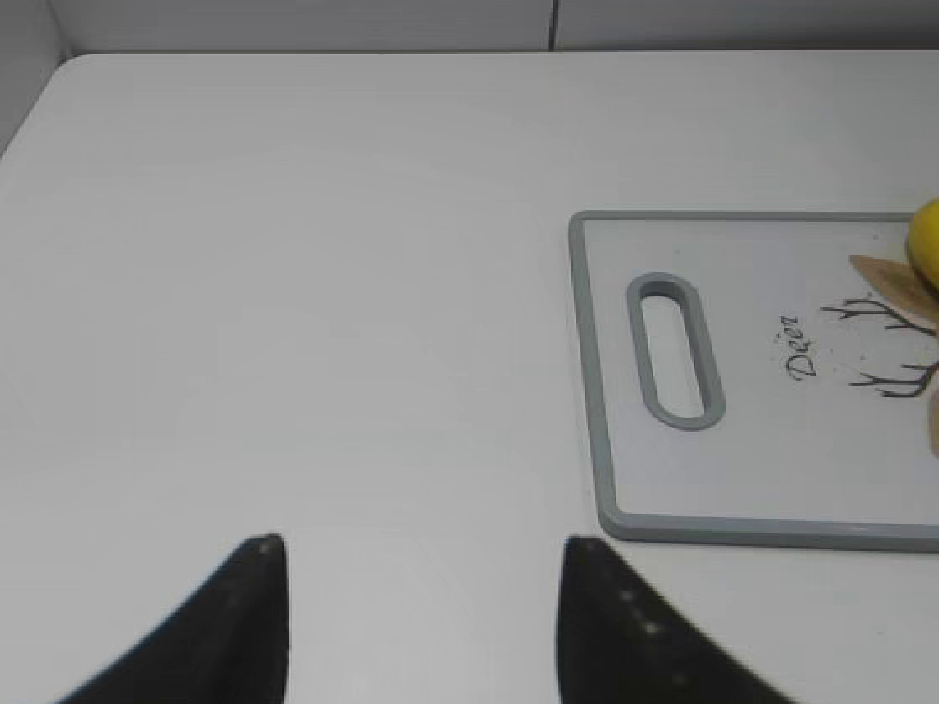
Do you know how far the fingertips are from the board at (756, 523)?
29.1 cm.
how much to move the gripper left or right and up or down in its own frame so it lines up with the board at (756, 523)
15.1 cm right / 11.6 cm down.
